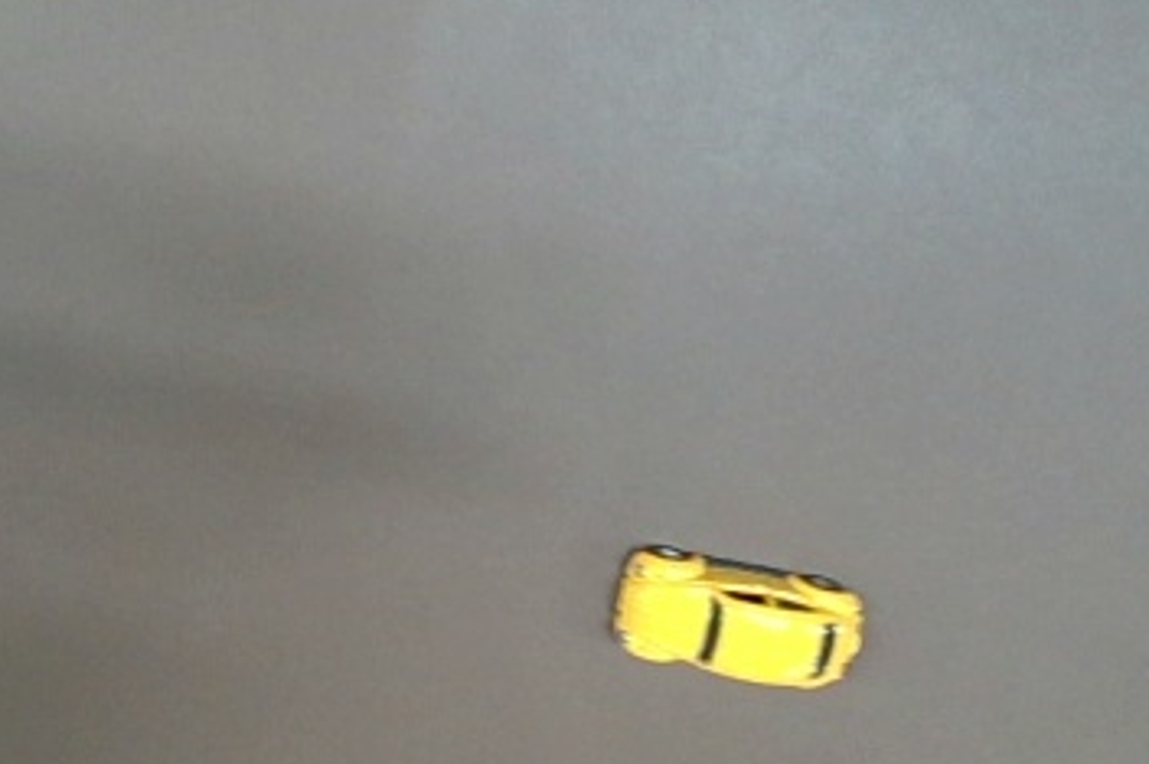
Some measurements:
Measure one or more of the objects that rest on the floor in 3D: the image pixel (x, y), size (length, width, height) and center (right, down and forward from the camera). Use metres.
- yellow toy car: [670, 605]; [0.103, 0.046, 0.037]; [0.070, 0.100, 0.551] m

